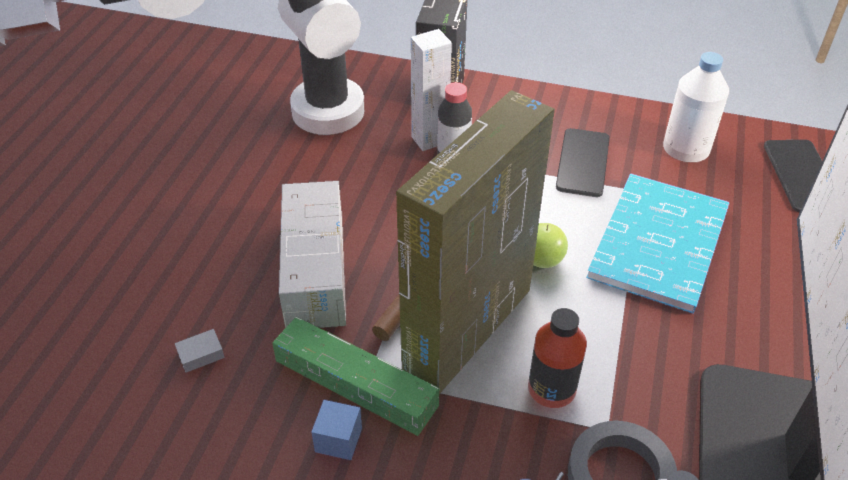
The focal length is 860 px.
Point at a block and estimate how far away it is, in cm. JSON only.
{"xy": [199, 350], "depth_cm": 102.0}
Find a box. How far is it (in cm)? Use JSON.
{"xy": [357, 375], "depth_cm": 97.1}
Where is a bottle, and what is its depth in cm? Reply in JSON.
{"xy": [697, 111], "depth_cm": 121.6}
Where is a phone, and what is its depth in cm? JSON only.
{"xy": [794, 167], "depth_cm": 126.2}
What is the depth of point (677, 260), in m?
1.122
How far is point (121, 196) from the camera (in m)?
1.229
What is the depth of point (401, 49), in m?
2.732
